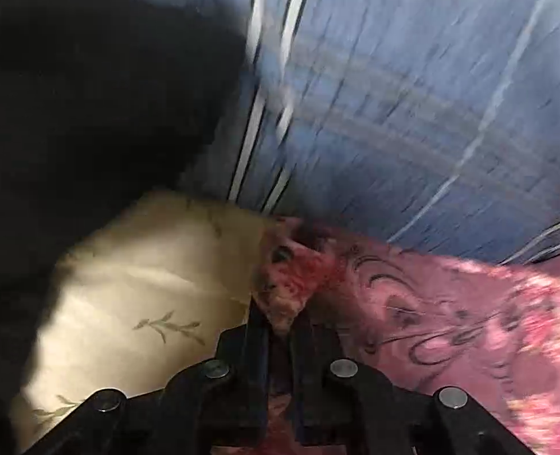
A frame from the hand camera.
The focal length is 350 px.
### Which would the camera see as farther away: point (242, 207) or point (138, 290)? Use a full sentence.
As for point (242, 207) and point (138, 290), the farther away is point (242, 207).

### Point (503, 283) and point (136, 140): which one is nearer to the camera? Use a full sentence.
Comparing point (503, 283) with point (136, 140), the nearer to the camera is point (136, 140).

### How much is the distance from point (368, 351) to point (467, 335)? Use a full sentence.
Between point (368, 351) and point (467, 335), the distance is 2.0 inches.

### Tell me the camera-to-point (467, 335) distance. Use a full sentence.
Relative to the camera, point (467, 335) sits at a depth of 5.3 inches.

